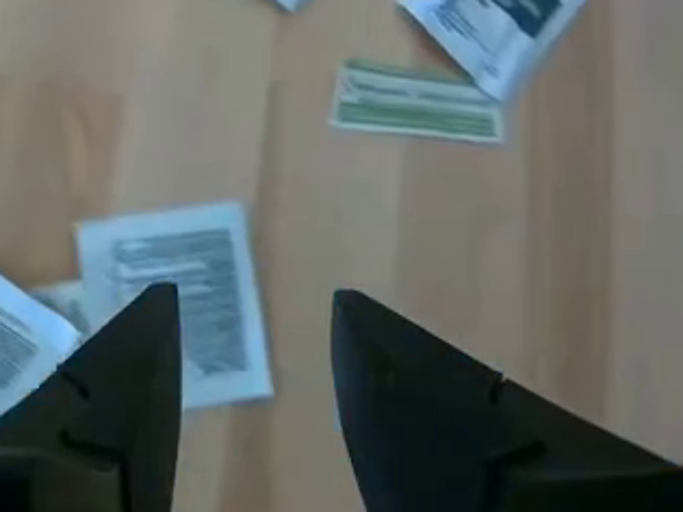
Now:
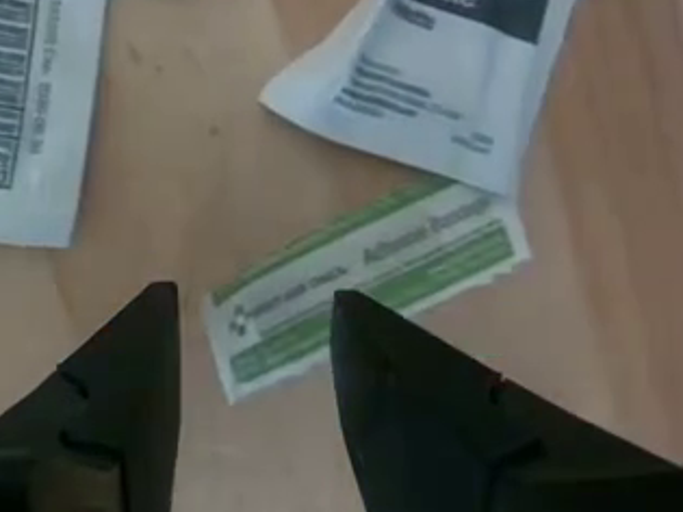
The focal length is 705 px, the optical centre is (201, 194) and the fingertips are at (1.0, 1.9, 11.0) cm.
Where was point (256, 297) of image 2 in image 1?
[362, 79]
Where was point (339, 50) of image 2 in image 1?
out of view
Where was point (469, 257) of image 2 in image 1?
[470, 124]
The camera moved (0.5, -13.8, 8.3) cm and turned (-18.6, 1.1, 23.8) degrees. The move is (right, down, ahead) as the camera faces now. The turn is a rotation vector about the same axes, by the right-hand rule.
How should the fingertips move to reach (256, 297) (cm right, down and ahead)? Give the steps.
Match in image 1: (362, 79)
Lens distortion: small
Without the rotation = (362, 79) rotated by (18.6, -1.1, -23.8) degrees = (249, -234)
Shift in y = -234 − 297 = -531 px
Pixels from centre = -234 − 194 = -428 px
Depth = (focal length × move down − pixels from centre × move ahead) ÷ shift = (705 × (-13.8) − (-428) × 8.3) ÷ (-531) = (-9729 − (-3552.4)) ÷ (-531) = -6176.6 ÷ (-531) = 11.6 cm
Right of the camera = (x − centre x) × depth ÷ focal length = (256 − 201) × 11.6 ÷ 705 = 0.9 cm
Down from the camera = (y − centre y) × depth ÷ focal length = (297 − 194) × 11.6 ÷ 705 = 1.7 cm
From the fingertips = (right, down, depth) − fingertips = (0.9, 1.7, 11.6) − (1.0, 1.9, 11.0) = (-0.1, -0.2, 0.6) cm
If I closed now, would that point be between the fingertips? maybe
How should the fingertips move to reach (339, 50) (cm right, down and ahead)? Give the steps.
Match in image 1: out of view, so can't triangulate
Estimated depth ≈ 11.4 cm
Right of the camera = (x − centre x) × depth ÷ focal length = (339 − 201) × 11.4 ÷ 705 = 2.2 cm
Down from the camera = (y − centre y) × depth ÷ focal length = (50 − 194) × 11.4 ÷ 705 = -2.3 cm
From the fingertips = (right, down, depth) − fingertips = (2.2, -2.3, 11.4) − (1.0, 1.9, 11.0) = (1.2, -4.2, 0.4) cm
If I closed now, would that point be between the fingertips? no
